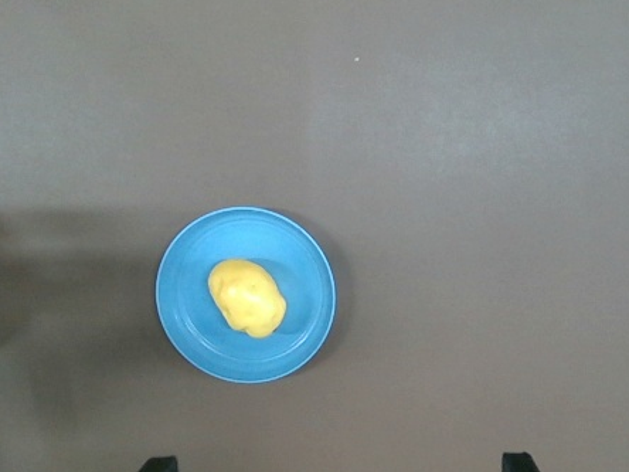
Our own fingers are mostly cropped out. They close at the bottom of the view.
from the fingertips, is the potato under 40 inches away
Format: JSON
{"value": true}

